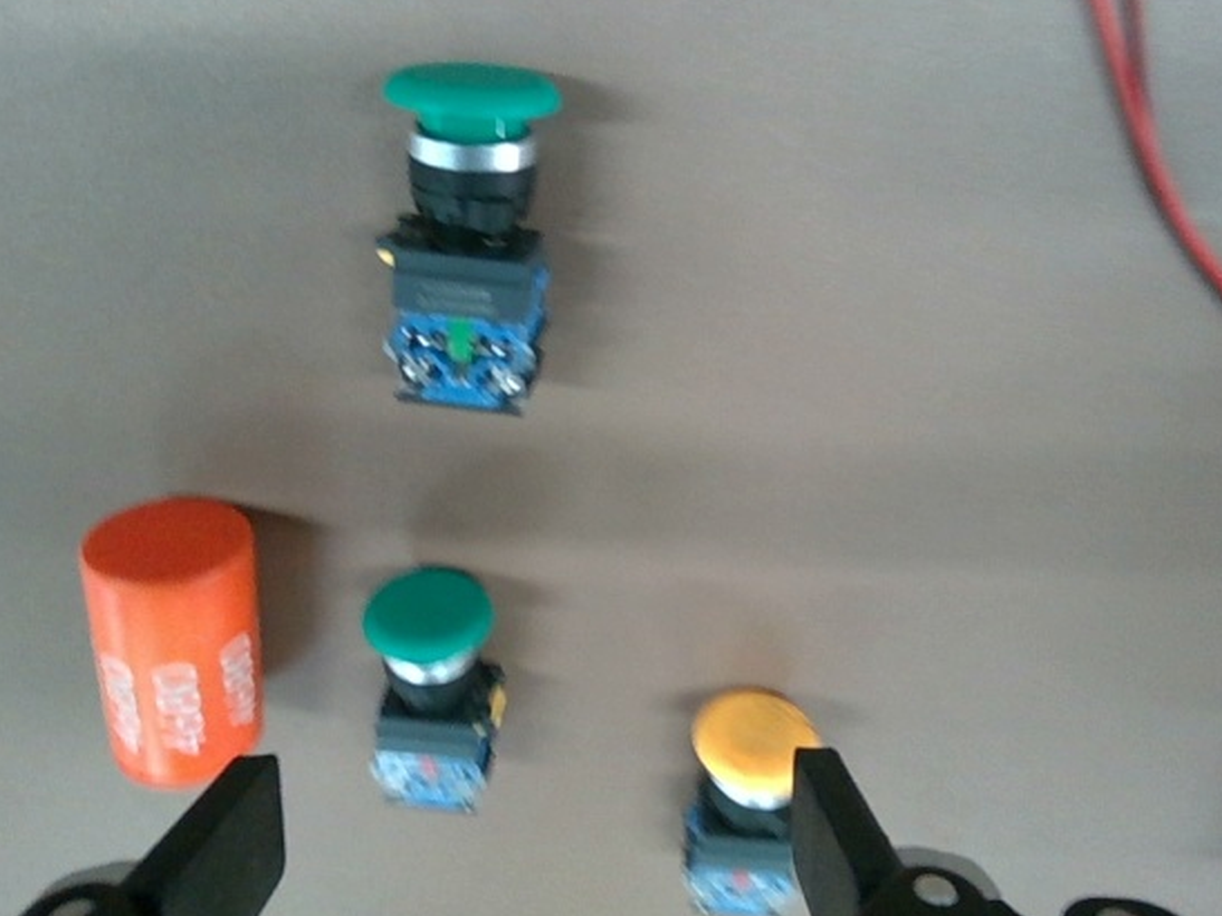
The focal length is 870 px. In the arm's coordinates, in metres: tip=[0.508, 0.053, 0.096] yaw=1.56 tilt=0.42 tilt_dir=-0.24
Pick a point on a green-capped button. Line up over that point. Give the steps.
Green-capped button: at (463, 99)
Going straight down, the gripper lands at: (595, 486)
Error right in the image ≈ -0.024 m
Error up in the image ≈ 0.110 m
Image right, in the arm's axes = (cos(yaw), sin(yaw)) = (cos(1.56), sin(1.56)) = (0.011, 1.000)
Image up, in the arm's axes = (-sin(yaw), cos(yaw)) = (-1.000, 0.011)
Move = error right × image right + error up × image up = -0.024 × (0.011, 1.000) + 0.110 × (-1.000, 0.011) = (-0.110, -0.023) m
Goal = tip + move = (0.508, 0.053) + (-0.110, -0.023) = (0.398, 0.030) m
Distance to move = √((-0.110)² + (-0.023)²) = 0.112 m
Lined up to begin with (within 0.02 m)? 0.112 ≥ 0.02, so no
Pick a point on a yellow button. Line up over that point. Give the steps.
Yellow button: at (751, 729)
Going straight down, the gripper lands at: (595, 486)
Error right in the image ≈ 0.050 m
Error up in the image ≈ -0.076 m
Image right, in the arm's axes = (cos(yaw), sin(yaw)) = (cos(1.56), sin(1.56)) = (0.011, 1.000)
Image up, in the arm's axes = (-sin(yaw), cos(yaw)) = (-1.000, 0.011)
Move = error right × image right + error up × image up = 0.050 × (0.011, 1.000) + (-0.076) × (-1.000, 0.011) = (0.077, 0.049) m
Goal = tip + move = (0.508, 0.053) + (0.077, 0.049) = (0.585, 0.102) m
Distance to move = √(0.077² + 0.049²) = 0.091 m
Lined up to begin with (within 0.02 m)? 0.091 ≥ 0.02, so no
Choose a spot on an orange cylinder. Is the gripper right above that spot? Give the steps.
Orange cylinder: at (166, 566)
Going straight down, the gripper lands at: (595, 486)
Error right in the image ≈ -0.119 m
Error up in the image ≈ -0.011 m
Image right, in the arm's axes = (cos(yaw), sin(yaw)) = (cos(1.56), sin(1.56)) = (0.011, 1.000)
Image up, in the arm's axes = (-sin(yaw), cos(yaw)) = (-1.000, 0.011)
Move = error right × image right + error up × image up = -0.119 × (0.011, 1.000) + (-0.011) × (-1.000, 0.011) = (0.010, -0.119) m
Goal = tip + move = (0.508, 0.053) + (0.010, -0.119) = (0.518, -0.066) m
Distance to move = √(0.010² + (-0.119)²) = 0.119 m
Lined up (within 0.02 m)? 0.119 ≥ 0.02, so no
